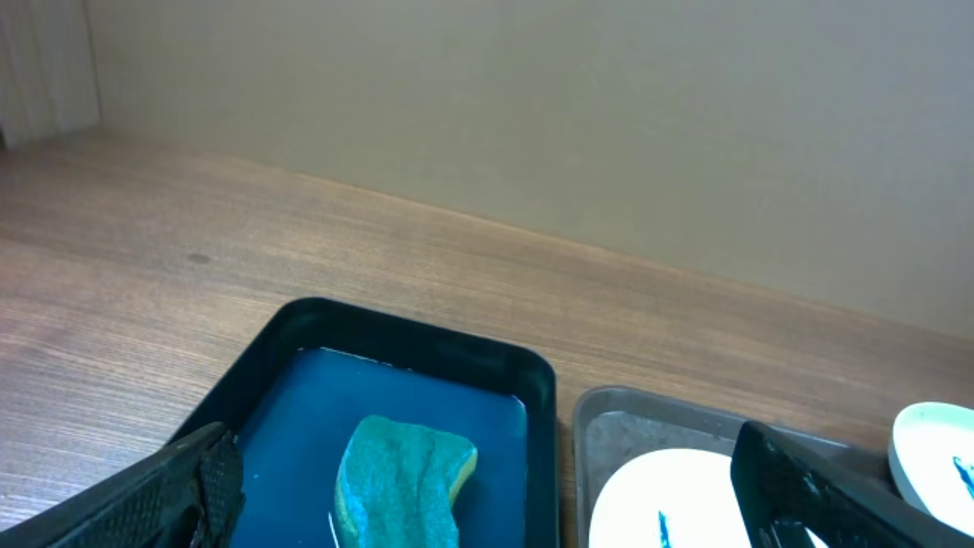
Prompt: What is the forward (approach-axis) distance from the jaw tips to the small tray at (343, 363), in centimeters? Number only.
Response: 21.3

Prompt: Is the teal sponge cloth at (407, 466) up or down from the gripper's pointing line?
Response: down

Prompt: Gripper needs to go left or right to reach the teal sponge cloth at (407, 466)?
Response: left

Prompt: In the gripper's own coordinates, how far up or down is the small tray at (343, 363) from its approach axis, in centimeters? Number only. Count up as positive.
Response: -13.6

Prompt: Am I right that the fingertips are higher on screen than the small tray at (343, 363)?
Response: No

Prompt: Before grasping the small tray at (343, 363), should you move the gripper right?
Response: No

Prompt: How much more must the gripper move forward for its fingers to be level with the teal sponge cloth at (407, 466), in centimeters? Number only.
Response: 11.2

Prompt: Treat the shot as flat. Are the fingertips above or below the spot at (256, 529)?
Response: Above

